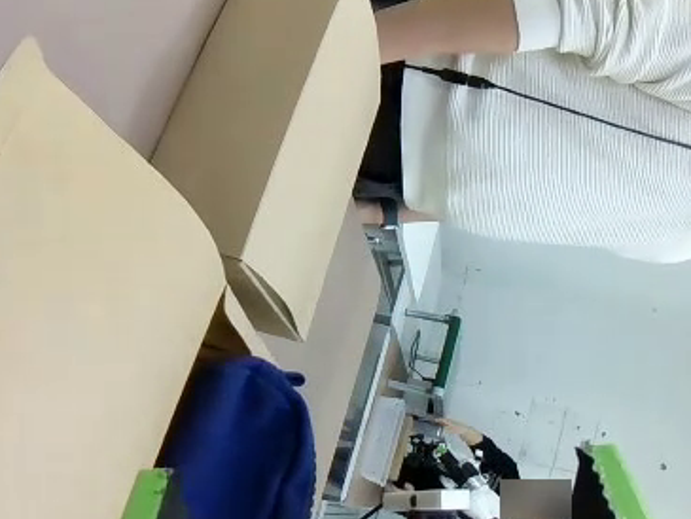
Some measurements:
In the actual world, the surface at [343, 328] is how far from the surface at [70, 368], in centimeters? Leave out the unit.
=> 80
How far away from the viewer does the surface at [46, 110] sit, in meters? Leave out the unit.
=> 0.23
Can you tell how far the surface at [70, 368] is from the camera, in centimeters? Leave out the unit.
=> 26
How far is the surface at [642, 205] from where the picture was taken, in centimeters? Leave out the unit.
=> 83
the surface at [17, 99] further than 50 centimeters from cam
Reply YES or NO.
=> NO
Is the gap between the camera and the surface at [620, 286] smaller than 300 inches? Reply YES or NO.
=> YES
